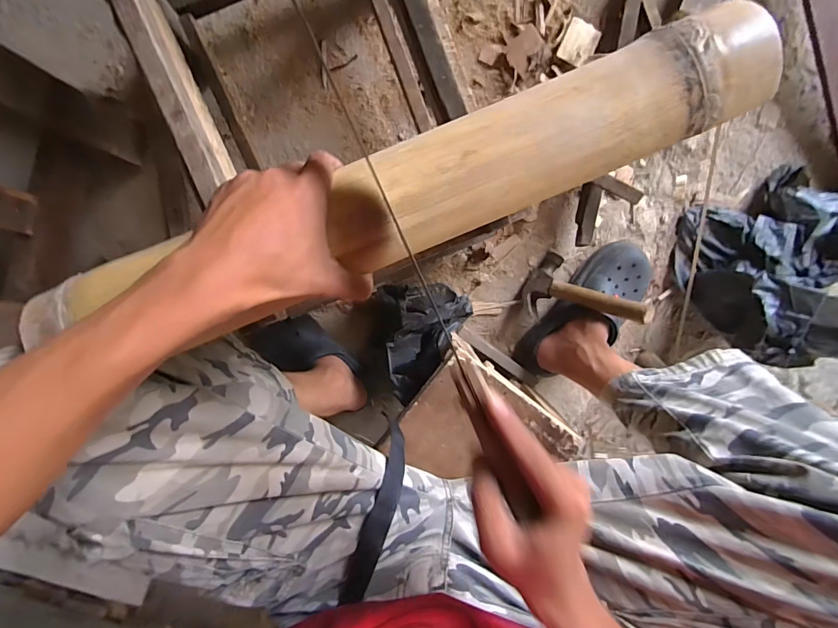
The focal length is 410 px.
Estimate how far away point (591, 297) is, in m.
0.649
